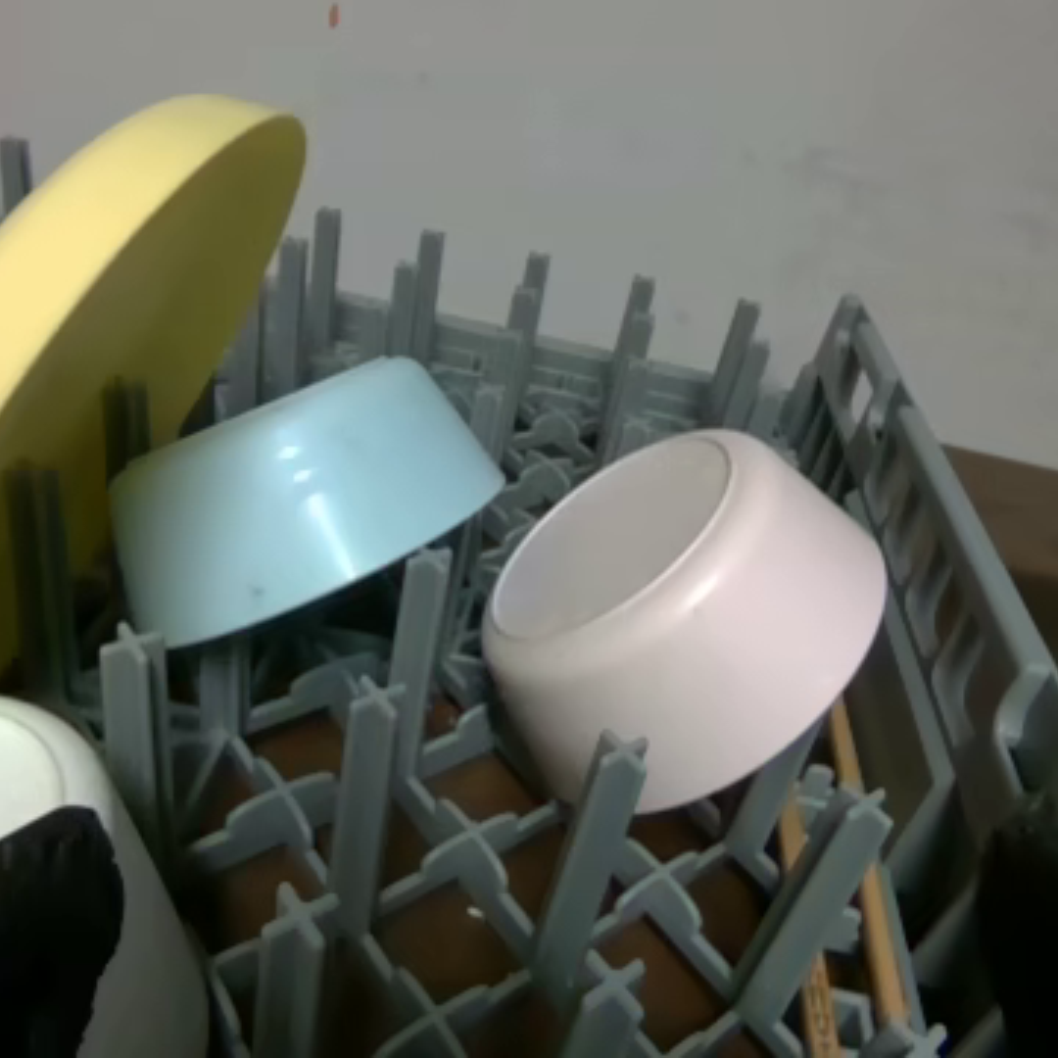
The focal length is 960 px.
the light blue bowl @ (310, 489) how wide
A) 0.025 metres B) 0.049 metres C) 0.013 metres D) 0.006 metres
B
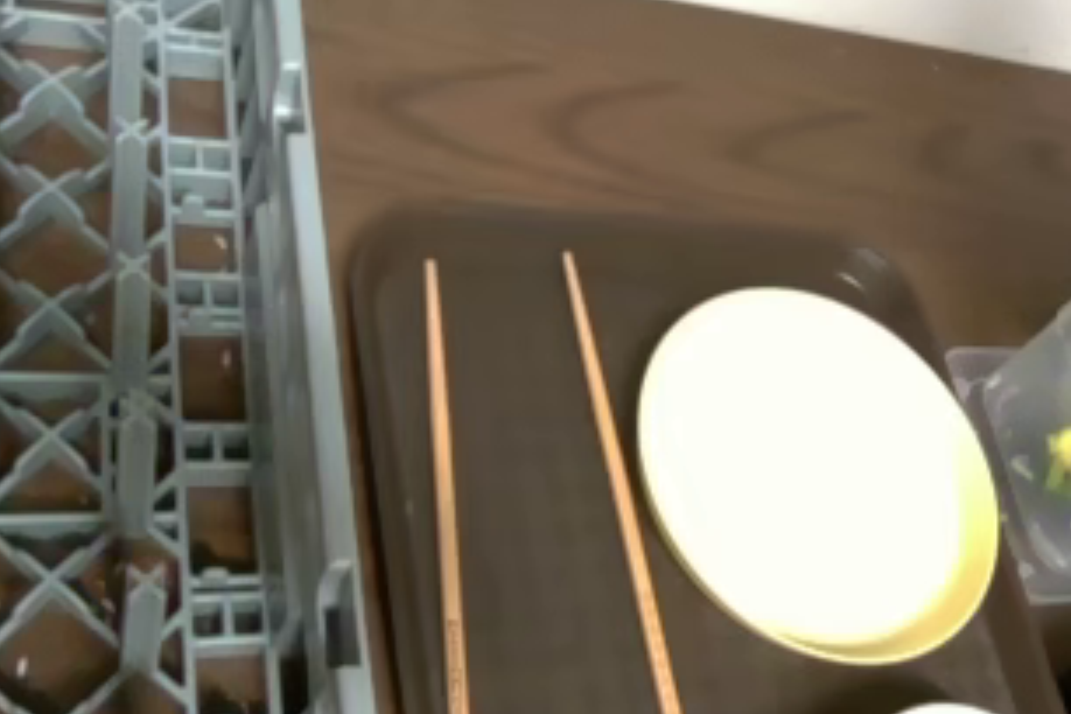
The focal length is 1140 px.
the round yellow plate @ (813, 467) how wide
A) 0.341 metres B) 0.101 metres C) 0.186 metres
C
